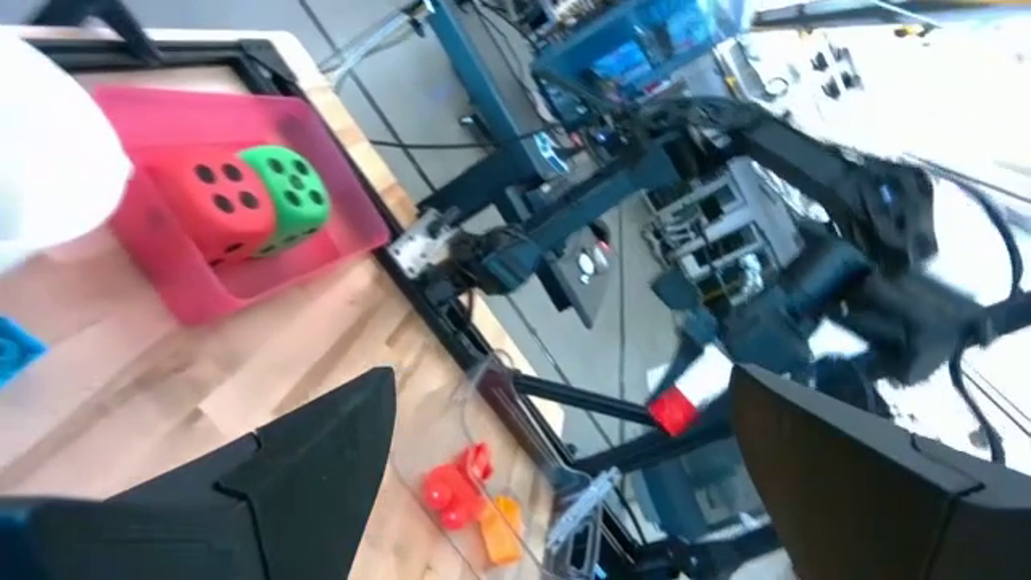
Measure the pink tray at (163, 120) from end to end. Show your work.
True size ≈ 18.6 cm
Edges: (189, 93), (277, 288)
Apparent size = sqrt((277 - 189)^2 + (288 - 93)^2) = 214 px
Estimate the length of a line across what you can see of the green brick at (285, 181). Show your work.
True size ≈ 9.1 cm
Edges: (279, 147), (296, 244)
Apparent size = sqrt((296 - 279)^2 + (244 - 147)^2) = 98 px
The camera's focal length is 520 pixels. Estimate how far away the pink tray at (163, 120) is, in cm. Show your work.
Depth = focal length * true size / apparent size = 520 * 18.6 / 214 = 45.2 cm
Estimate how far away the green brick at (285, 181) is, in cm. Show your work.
Depth = focal length * true size / apparent size = 520 * 9.1 / 98 = 48.3 cm
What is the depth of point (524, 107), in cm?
115.5
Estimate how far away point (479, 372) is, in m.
0.723
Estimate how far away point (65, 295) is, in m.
0.352
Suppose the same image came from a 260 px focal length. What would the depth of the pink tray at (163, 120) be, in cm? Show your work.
Depth = focal length * true size / apparent size = 260 * 18.6 / 214 = 22.6 cm
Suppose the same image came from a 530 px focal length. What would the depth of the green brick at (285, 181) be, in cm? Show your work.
Depth = focal length * true size / apparent size = 530 * 9.1 / 98 = 49.2 cm
